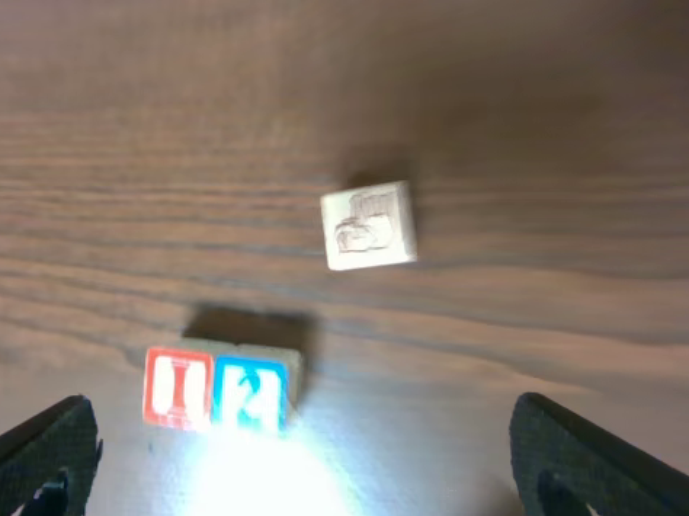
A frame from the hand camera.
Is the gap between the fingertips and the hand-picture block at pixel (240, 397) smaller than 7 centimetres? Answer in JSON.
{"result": false}
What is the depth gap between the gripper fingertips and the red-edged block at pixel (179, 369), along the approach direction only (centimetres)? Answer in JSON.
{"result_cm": 8.5}
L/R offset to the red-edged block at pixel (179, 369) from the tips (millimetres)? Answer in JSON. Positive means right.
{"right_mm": -48}
